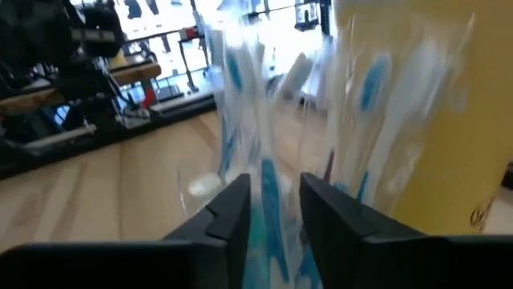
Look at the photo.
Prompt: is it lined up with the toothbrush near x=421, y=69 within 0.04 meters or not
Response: no

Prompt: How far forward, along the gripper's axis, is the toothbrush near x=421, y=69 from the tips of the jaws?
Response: 0.011 meters from the fingertips.

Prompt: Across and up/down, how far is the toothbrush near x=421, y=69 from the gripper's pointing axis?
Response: It's 0.056 meters to the right and 0.047 meters up.

